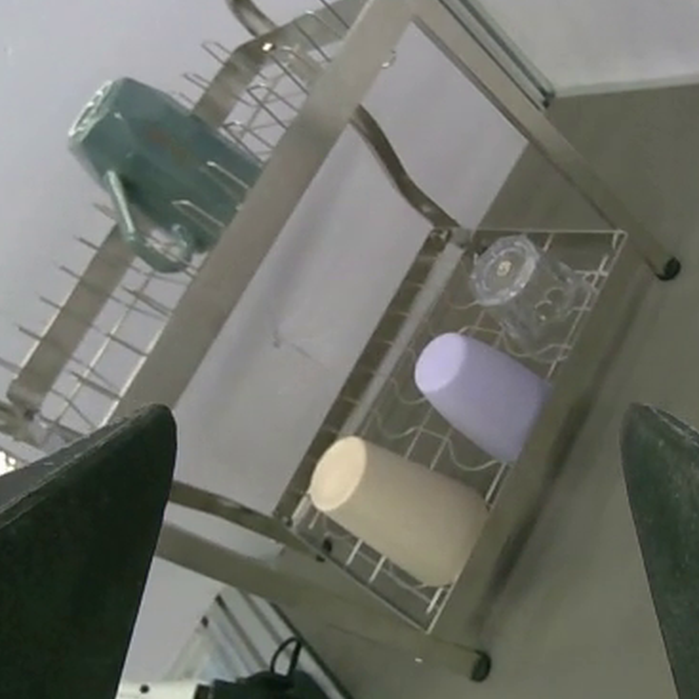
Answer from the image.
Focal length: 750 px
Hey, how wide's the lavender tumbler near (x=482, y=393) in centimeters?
approximately 6.9 centimeters
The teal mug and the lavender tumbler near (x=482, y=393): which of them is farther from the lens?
the lavender tumbler
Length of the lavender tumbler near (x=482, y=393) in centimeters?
approximately 10.6 centimeters
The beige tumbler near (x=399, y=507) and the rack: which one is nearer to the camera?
the rack
